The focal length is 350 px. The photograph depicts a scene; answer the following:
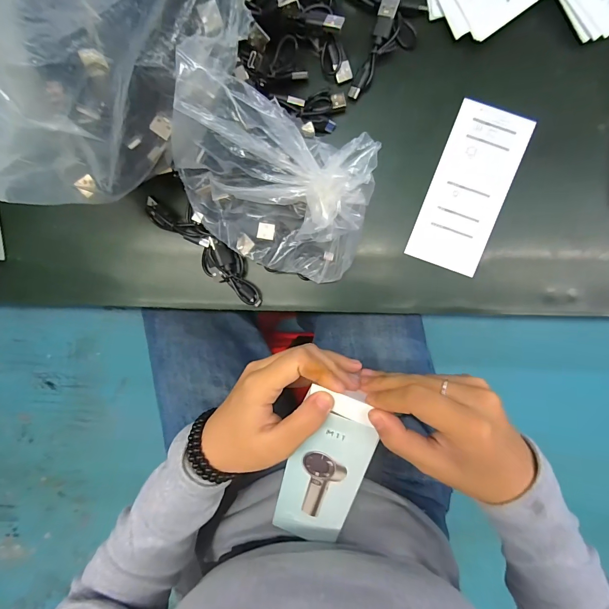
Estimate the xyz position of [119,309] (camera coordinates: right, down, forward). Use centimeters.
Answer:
(-58.0, 1.7, 108.5)

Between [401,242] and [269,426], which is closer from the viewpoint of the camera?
[269,426]

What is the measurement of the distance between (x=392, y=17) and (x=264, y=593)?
0.39m

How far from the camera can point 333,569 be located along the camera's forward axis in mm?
238

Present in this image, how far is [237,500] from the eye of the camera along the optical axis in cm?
37.1

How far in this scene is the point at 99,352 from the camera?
3.557 feet

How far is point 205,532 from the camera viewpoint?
0.35 meters

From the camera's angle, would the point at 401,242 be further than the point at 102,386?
No

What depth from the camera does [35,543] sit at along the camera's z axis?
3.729ft

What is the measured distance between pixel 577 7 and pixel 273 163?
9.25 inches

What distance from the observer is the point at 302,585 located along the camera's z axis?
0.22 m

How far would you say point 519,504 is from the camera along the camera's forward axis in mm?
220

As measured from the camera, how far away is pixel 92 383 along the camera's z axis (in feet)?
3.63

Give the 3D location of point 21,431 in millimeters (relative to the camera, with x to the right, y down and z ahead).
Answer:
(-910, 409, 1113)

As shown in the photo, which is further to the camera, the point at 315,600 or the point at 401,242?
the point at 401,242

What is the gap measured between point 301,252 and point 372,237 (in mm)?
59

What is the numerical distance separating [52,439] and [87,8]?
1.34m

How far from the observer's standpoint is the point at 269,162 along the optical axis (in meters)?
0.20

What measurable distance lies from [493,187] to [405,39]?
12.5 cm

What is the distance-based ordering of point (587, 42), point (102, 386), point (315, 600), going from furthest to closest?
point (102, 386) > point (587, 42) > point (315, 600)

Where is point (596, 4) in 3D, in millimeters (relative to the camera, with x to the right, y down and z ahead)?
(196, -201, 232)

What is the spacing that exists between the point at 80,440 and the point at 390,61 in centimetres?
132.4

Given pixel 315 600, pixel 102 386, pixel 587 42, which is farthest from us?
pixel 102 386
